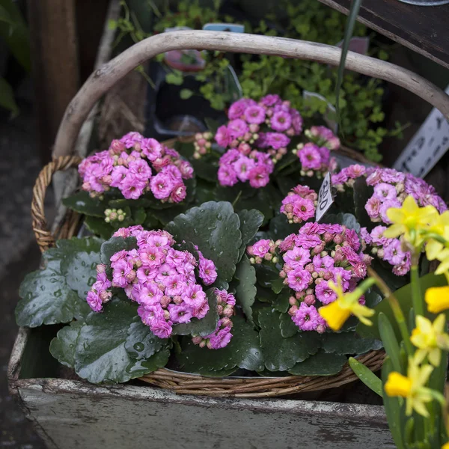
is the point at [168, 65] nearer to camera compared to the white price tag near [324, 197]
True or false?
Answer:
False.
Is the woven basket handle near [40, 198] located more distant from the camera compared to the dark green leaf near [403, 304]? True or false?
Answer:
True.
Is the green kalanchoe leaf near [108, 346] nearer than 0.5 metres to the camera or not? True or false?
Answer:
False.
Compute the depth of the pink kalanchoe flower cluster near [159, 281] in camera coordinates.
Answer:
Somewhere near 0.742 metres.
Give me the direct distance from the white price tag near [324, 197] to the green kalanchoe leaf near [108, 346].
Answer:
It comes to 0.242 metres.
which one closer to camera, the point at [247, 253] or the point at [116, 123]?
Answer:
Should be the point at [247, 253].
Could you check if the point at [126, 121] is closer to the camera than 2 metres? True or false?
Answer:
True.
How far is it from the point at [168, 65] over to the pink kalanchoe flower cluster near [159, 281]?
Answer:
roughly 0.478 metres
